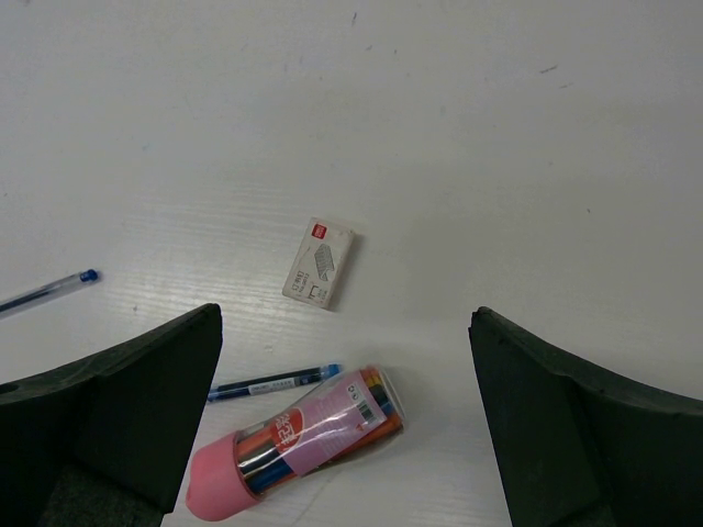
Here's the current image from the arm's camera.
How wide must the gripper open to fit around the small white box? [inches] Format: JSON -> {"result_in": 1.2}
how big is the small white box lengthwise
[inches] Format: JSON -> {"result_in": 2.1}
For this image, determine the depth of the pen near (275, 383). [inches] Format: JSON -> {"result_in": 10.7}
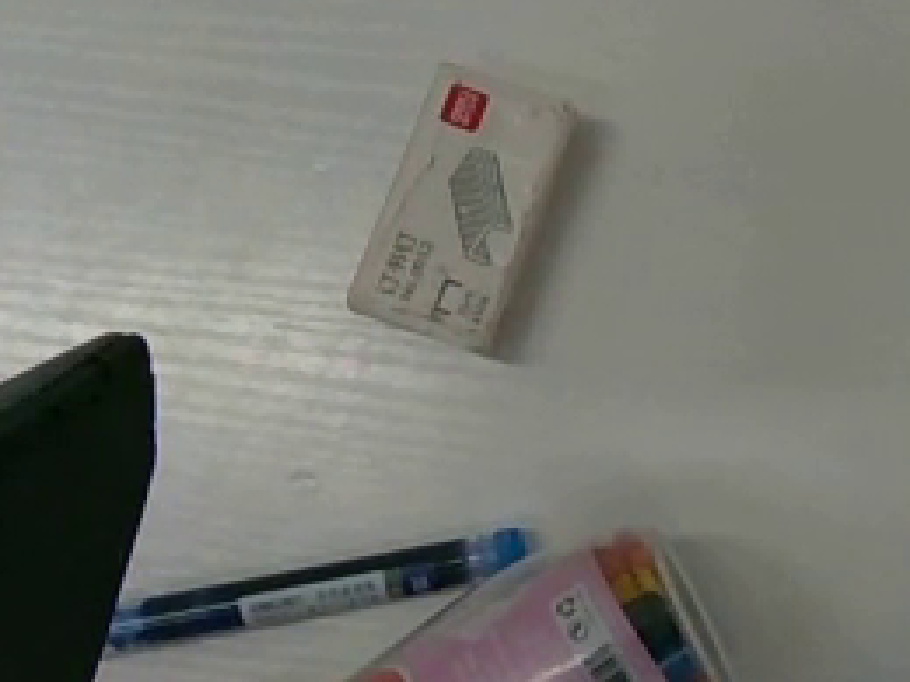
For this image, determine the depth of the small white box. [inches] Format: JSON -> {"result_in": 10.9}
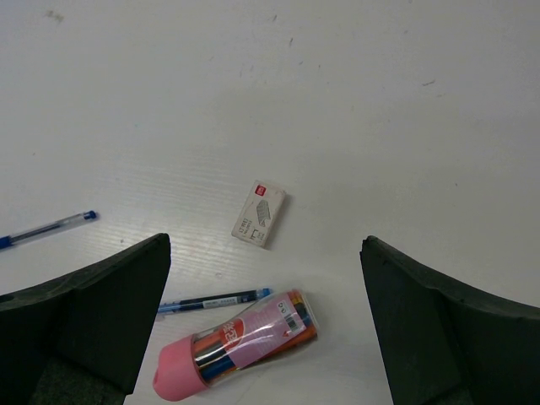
For this image, determine the depth of the blue pen near (13, 240). [inches] Format: JSON -> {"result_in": 12.4}
